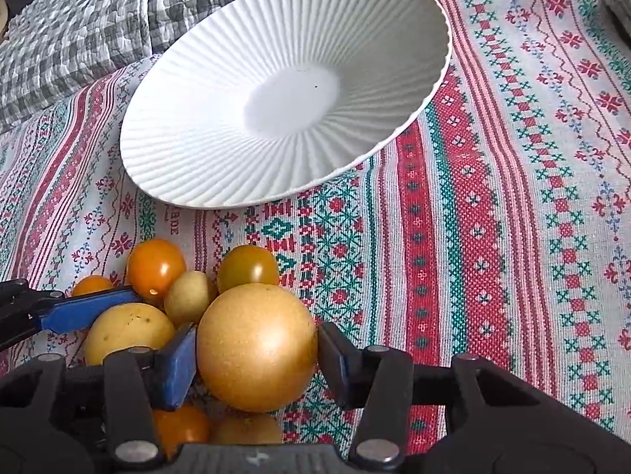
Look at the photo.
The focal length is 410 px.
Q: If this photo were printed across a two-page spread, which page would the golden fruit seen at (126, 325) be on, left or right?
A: left
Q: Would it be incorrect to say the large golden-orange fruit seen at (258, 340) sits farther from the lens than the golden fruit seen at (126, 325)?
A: yes
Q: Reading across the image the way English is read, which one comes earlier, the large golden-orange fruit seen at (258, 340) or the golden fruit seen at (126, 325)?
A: the golden fruit
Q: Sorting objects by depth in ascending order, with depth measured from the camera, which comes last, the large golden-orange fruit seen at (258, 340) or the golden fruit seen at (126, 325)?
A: the golden fruit
